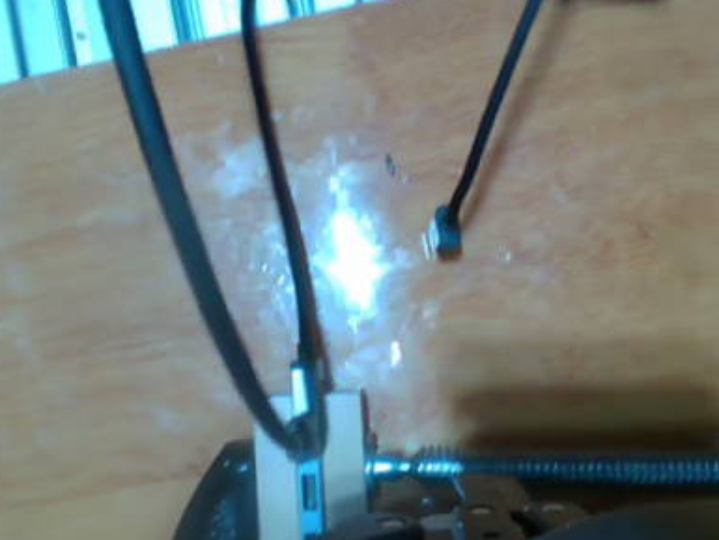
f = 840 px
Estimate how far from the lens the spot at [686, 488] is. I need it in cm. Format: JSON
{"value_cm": 30.6}
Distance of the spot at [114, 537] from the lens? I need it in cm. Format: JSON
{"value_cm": 32.0}
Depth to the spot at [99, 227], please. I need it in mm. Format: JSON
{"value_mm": 329}
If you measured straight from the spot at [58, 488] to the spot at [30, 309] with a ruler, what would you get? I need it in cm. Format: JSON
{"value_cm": 7.0}
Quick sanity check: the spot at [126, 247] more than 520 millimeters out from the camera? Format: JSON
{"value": false}
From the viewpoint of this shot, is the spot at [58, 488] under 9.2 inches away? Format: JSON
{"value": false}
